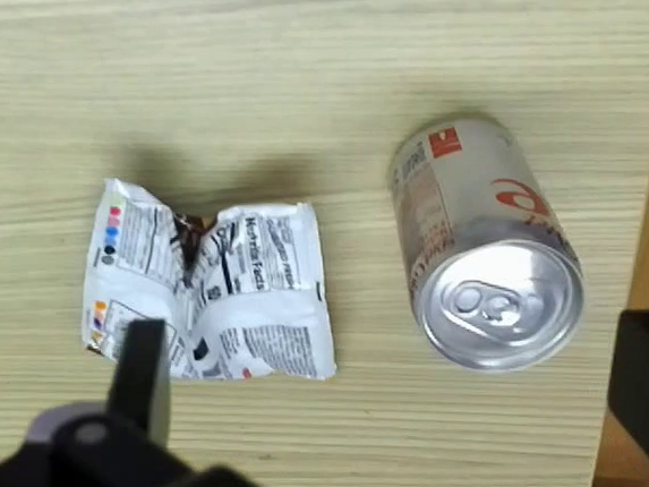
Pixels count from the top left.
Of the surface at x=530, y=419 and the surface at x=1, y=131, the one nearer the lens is the surface at x=1, y=131.
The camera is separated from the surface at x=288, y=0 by 33 cm.
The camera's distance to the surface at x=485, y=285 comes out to 28 cm.
